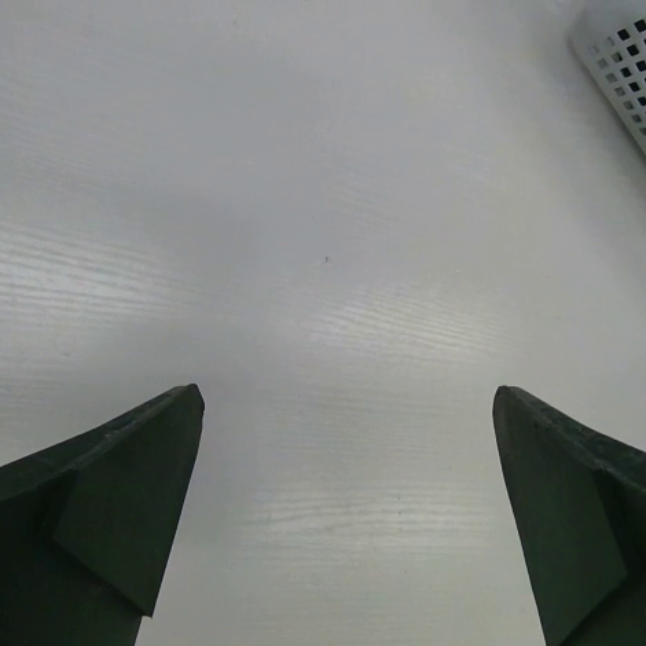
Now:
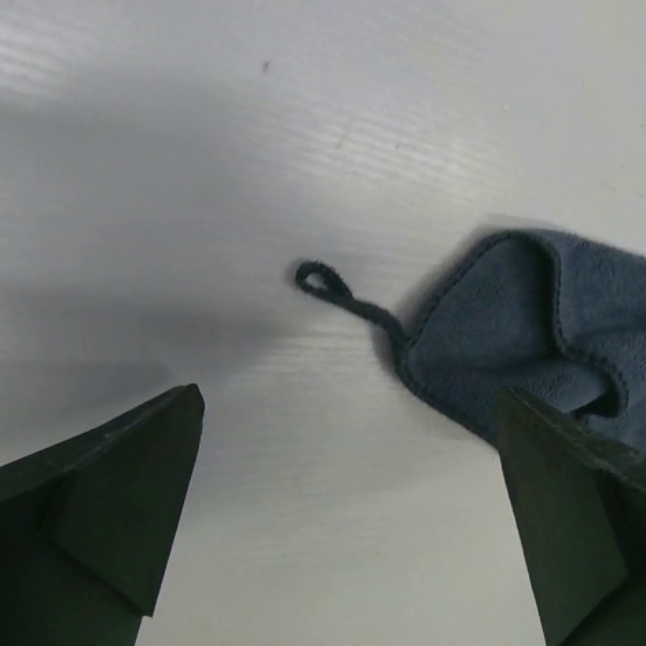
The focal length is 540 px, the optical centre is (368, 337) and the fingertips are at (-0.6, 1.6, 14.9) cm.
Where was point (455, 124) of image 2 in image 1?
[430, 281]
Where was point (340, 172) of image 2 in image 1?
[366, 310]
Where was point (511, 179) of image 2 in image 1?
[468, 309]
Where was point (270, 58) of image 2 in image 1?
[329, 254]
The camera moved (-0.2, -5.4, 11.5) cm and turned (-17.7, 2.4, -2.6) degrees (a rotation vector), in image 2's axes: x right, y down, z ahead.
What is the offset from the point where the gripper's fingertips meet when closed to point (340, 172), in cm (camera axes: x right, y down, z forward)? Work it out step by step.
Match in image 1: (366, 310)
Lens distortion: small
Without the rotation = (366, 310) rotated by (17.7, -2.4, 2.6) degrees = (348, 134)
Shift in y = 134 - 172 = -38 px
Pixels from centre = 134 - 337 = -203 px
Depth = (focal length × move down - pixels from centre × move ahead) / shift = (540 × (-5.4) - (-203) × 11.5) / (-38) = (-2916 - (-2334.5)) / (-38) = -581.5 / (-38) = 15.3 cm
Right of the camera = (x - centre x) × depth / focal length = (340 - 368) × 15.3 / 540 = -0.8 cm
Down from the camera = (y - centre y) × depth / focal length = (172 - 337) × 15.3 / 540 = -4.7 cm
Offset = (right, down, depth) - fingertips = (-0.8, -4.7, 15.3) - (-0.6, 1.6, 14.9) = (-0.2, -6.3, 0.4) cm
Would the fingertips close on that exact spot? no
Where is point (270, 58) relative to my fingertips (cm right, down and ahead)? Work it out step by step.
Match in image 1: (329, 254)
Lens distortion: small
Without the rotation = (329, 254) rotated by (17.7, -2.4, 2.6) degrees = (309, 65)
Shift in x = 309 - 270 = 39 px
Pixels from centre = 309 - 368 = -59 px
Depth = (focal length × move right - pixels from centre × move ahead) / shift = (540 × (-0.2) - (-59) × 11.5) / 39 = (-108 - (-678.5)) / 39 = 570.5 / 39 = 14.6 cm
Right of the camera = (x - centre x) × depth / focal length = (270 - 368) × 14.6 / 540 = -2.6 cm
Down from the camera = (y - centre y) × depth / focal length = (58 - 337) × 14.6 / 540 = -7.5 cm
Offset = (right, down, depth) - fingertips = (-2.6, -7.5, 14.6) - (-0.6, 1.6, 14.9) = (-2.0, -9.1, -0.3) cm
Would the fingertips close on that exact spot? no
